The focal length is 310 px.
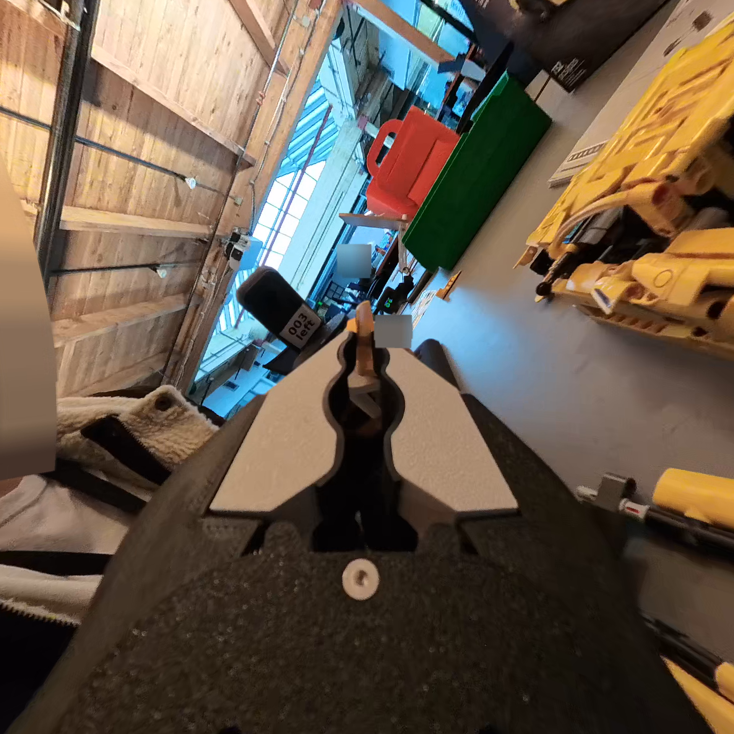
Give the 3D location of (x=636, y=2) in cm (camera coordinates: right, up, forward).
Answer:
(29.1, 39.3, 33.2)

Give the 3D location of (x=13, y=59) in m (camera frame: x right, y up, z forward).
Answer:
(-2.241, 1.947, 1.952)

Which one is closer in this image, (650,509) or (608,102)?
(650,509)

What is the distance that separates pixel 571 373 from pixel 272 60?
18.652 feet

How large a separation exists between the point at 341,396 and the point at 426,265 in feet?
1.697

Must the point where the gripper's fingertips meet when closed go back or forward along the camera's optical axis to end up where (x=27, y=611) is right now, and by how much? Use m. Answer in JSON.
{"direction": "forward", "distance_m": 0.035}

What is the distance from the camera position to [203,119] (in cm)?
367.2

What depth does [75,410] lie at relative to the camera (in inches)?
12.00

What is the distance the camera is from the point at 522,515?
6.3cm

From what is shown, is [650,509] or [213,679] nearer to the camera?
[213,679]

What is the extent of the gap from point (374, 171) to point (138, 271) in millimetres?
4200

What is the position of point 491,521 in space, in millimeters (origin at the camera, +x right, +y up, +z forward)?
(25, -31, 62)

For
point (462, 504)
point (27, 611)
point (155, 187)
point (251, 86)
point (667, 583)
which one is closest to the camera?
point (462, 504)

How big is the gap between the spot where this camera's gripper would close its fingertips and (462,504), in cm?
10.0

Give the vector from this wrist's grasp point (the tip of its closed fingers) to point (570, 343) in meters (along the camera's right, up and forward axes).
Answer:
(0.130, 0.000, 0.043)

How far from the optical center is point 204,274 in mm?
4969

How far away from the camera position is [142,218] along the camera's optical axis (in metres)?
3.525

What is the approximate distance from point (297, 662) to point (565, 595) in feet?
0.141

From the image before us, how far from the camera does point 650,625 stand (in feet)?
0.303

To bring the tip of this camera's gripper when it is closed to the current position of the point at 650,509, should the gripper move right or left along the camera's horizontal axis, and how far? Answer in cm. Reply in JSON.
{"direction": "right", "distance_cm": 9.9}

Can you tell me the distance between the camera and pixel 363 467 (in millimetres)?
263

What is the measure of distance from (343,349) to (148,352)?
5890 mm

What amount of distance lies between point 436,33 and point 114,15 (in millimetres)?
4228

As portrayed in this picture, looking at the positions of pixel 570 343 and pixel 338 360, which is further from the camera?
pixel 570 343

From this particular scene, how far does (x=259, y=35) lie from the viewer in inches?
140.72

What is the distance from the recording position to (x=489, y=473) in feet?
0.233

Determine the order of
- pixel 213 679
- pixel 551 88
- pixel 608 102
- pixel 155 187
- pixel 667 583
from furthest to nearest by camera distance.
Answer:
pixel 155 187
pixel 551 88
pixel 608 102
pixel 667 583
pixel 213 679
